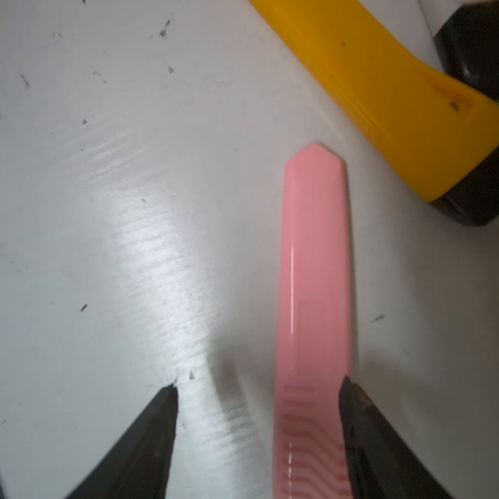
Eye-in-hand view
(1) up or down, gripper frame, gripper line to the pink art knife at (317,259), how far
Solution: 34mm up
(2) In gripper coordinates, how is the yellow knife at (389,85) offset from the fingertips?
Solution: 47mm to the right; 91mm up; 50mm forward
(3) How far to go forward till I'm level with the pink art knife at (317,259)?
Solution: 34mm
(4) Tell me which way, left or right, the TCP should go for the pink art knife at (317,259).
Solution: Right
